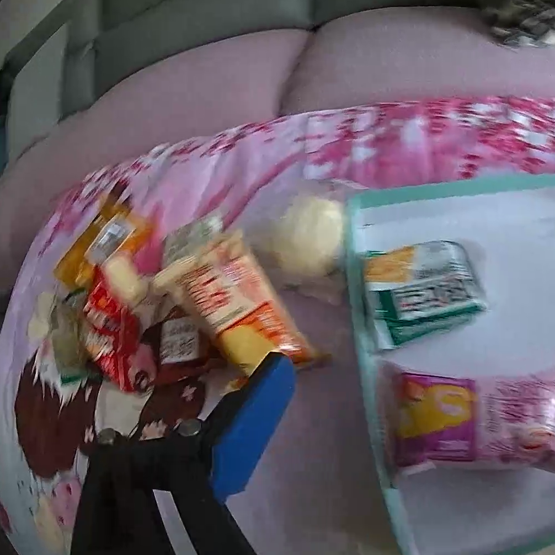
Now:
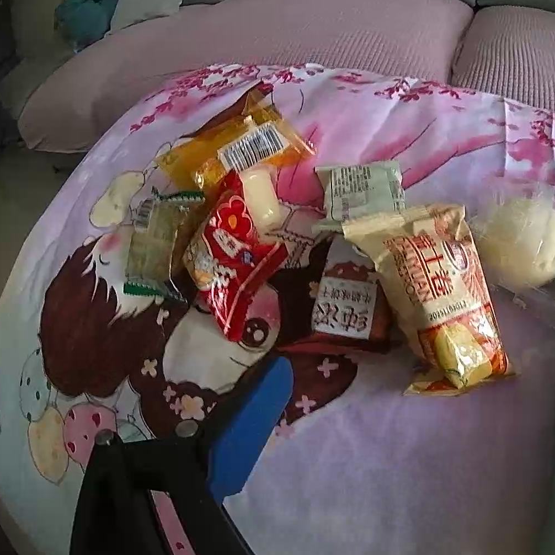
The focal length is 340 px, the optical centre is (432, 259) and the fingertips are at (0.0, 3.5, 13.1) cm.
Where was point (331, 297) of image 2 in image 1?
[170, 335]
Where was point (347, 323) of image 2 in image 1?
[181, 351]
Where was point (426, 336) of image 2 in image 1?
[218, 342]
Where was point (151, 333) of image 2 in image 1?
[84, 408]
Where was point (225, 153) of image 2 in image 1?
[89, 252]
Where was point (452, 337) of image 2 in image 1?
[235, 338]
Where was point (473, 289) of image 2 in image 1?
[248, 294]
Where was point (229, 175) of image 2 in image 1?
[96, 269]
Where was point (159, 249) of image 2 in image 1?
[69, 341]
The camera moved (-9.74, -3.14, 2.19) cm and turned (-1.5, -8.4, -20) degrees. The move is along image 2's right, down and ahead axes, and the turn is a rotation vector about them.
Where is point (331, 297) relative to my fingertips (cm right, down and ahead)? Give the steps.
Match in image 1: (170, 335)
Lens distortion: too large to triangulate
Depth by eye: about 17.0 cm
Right of the camera: about -5.3 cm
Down from the camera: about 1.9 cm
From the fingertips = (right, down, depth) - fingertips = (-5.3, 1.9, 17.0) - (0.0, 3.5, 13.1) = (-5.3, -1.6, 3.9) cm
Between the fingers? no
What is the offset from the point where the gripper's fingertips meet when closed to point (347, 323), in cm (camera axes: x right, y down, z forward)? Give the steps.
Match in image 1: (181, 351)
Lens distortion: too large to triangulate
Depth by eye: about 16.3 cm
Right of the camera: about -4.2 cm
Down from the camera: about 3.2 cm
From the fingertips = (right, down, depth) - fingertips = (-4.2, 3.2, 16.3) - (0.0, 3.5, 13.1) = (-4.2, -0.3, 3.2) cm
Between the fingers? no
